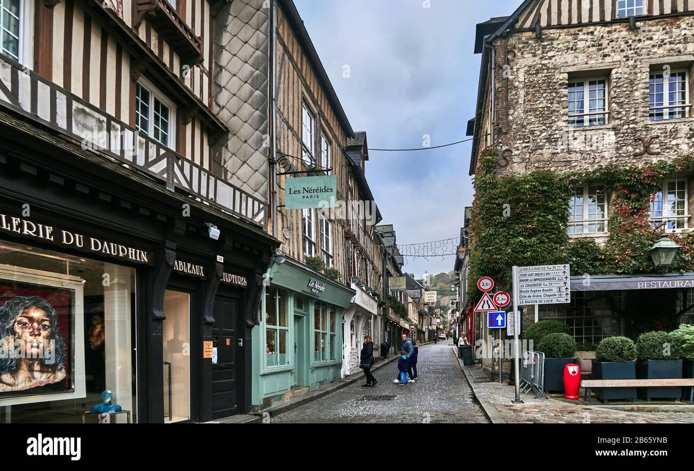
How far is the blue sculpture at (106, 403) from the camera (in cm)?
624.2
